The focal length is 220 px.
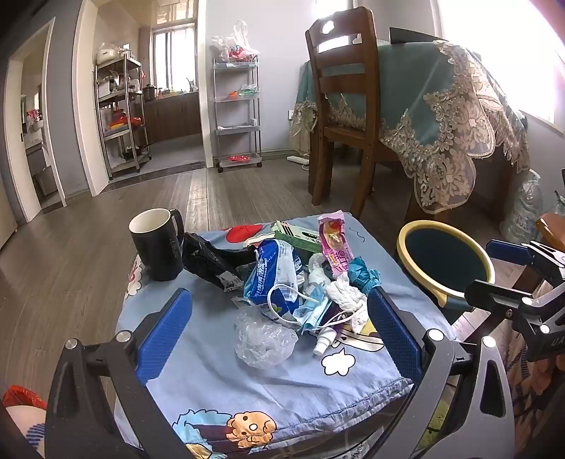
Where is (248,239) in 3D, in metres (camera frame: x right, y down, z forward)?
(-0.062, 0.016, 0.421)

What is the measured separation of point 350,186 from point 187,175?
3.973 feet

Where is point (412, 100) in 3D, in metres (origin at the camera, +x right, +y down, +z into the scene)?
(0.361, -0.355, 0.430)

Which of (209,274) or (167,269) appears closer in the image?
(209,274)

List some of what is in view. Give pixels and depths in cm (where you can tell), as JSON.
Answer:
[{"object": "cartoon-print cloth", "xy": [219, 381], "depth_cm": 21.4}, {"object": "yellow-rimmed bin", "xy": [445, 261], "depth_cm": 45.9}, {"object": "crumpled clear plastic wrap", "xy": [263, 341]}, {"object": "black mug", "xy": [157, 245], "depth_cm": 31.4}, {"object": "small white bottle", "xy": [323, 341], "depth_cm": 24.8}, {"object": "blue wipes packet", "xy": [273, 279]}]

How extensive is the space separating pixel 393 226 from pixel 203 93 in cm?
156.5

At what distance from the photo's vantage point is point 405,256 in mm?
359

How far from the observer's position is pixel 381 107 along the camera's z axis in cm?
55.8

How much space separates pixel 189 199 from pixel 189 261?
1021 mm

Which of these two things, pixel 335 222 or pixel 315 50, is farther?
pixel 315 50

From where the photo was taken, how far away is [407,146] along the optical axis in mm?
507

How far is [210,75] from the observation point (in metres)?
1.234

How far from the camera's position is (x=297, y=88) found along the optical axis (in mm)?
1546

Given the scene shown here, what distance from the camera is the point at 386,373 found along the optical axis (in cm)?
21.1

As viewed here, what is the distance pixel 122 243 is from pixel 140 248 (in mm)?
767

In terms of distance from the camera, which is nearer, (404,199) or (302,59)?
(404,199)

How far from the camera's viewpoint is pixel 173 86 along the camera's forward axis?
9.800ft

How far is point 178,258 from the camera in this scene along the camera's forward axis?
361 mm
